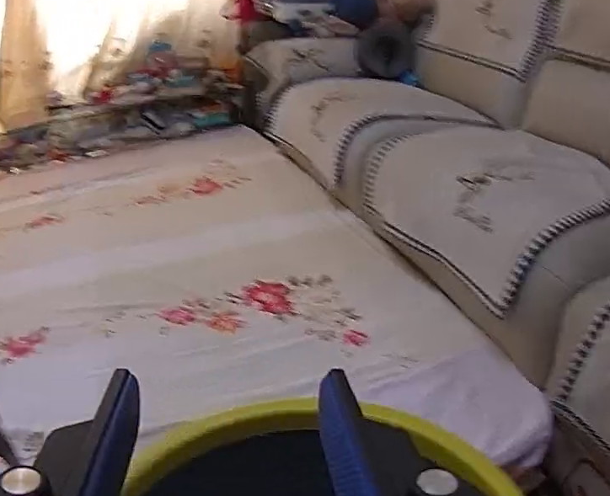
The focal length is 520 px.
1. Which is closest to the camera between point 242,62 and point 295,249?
Weighing point 242,62 against point 295,249 for camera distance, the nearer is point 295,249.
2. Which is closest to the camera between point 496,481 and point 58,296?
Weighing point 496,481 against point 58,296 for camera distance, the nearer is point 496,481.
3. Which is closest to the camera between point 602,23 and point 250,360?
Weighing point 602,23 against point 250,360 for camera distance, the nearer is point 250,360.
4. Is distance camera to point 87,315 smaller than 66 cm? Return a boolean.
False
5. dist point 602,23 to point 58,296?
The distance from point 602,23 to point 58,296 is 165.9 cm.
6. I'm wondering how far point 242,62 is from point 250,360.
From point 250,360 to point 242,62 it is 173.9 cm.
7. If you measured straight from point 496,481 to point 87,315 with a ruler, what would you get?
The Euclidean distance from point 496,481 to point 87,315 measures 109.2 cm.
